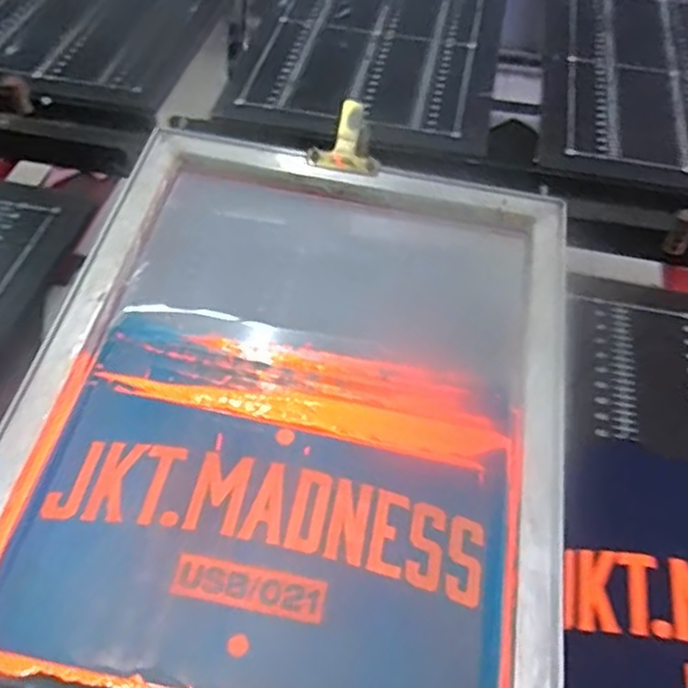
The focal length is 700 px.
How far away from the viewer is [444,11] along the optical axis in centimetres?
117.6

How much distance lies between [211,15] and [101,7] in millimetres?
217

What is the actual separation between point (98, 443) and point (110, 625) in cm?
15.3

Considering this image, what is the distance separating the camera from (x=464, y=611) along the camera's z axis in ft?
1.764

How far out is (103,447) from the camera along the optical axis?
0.593 m

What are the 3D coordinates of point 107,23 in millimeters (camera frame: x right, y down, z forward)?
(-391, -529, 1165)

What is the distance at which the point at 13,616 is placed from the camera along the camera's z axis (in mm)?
510

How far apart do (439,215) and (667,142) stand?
1.384ft

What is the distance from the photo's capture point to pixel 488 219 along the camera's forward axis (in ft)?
2.506

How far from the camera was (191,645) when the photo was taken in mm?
512

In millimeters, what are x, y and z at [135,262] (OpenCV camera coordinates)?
(-208, -81, 698)

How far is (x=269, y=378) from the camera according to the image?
644 millimetres

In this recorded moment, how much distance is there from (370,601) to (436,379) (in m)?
0.215

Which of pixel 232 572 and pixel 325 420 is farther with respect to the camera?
pixel 325 420

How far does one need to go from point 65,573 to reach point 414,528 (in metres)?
0.277

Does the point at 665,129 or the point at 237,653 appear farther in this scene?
the point at 665,129

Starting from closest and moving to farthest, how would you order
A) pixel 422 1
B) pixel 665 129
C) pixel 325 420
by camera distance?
pixel 325 420, pixel 665 129, pixel 422 1

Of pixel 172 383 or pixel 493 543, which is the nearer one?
pixel 493 543

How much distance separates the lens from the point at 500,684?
0.508 m

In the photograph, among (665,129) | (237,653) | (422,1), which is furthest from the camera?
(422,1)

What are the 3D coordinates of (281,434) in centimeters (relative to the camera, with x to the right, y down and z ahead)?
(-5.5, 8.0, 61.6)

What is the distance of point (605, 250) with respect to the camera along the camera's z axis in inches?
32.55

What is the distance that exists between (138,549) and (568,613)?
1.178ft
